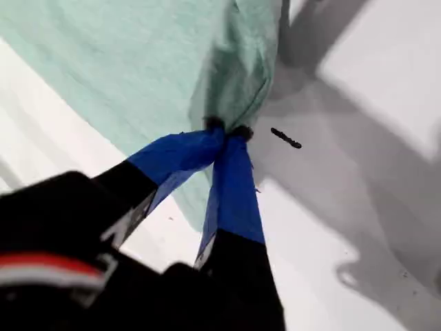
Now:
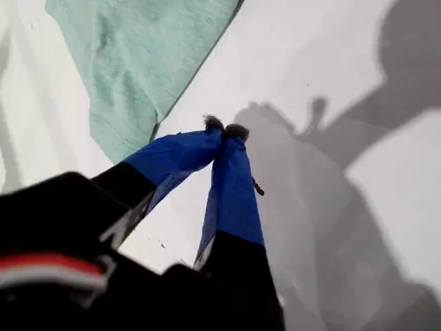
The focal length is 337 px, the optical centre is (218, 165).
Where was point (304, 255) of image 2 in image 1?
[378, 194]
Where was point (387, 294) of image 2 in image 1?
out of view
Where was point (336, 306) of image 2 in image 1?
[430, 235]
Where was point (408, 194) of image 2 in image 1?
out of view
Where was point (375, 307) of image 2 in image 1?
out of view
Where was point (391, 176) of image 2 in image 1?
out of view
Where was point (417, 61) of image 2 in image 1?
out of view
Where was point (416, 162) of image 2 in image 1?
out of view
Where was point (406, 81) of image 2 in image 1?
out of view
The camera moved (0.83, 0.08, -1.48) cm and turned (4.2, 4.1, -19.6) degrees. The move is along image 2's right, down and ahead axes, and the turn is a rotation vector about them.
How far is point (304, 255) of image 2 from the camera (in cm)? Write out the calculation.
Same point in image 1: (378, 194)
Lens distortion: small
With the camera's turn undone = (378, 194) rotated by (-4.2, -4.1, 19.6) degrees = (329, 265)
Parallax in x = 329 - 304 = 25 px
Pixels from centre = 329 - 218 = 111 px
Depth = (focal length * move right - pixels from centre * move ahead) / parallax = (337 * 0.83 - 111 * (-1.48)) / 25 = (279.71 - (-164.28)) / 25 = 443.99 / 25 = 17.8 cm
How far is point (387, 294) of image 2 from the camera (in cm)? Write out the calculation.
Same point in image 1: out of view, so can't triangulate
Depth ~ 16.2 cm
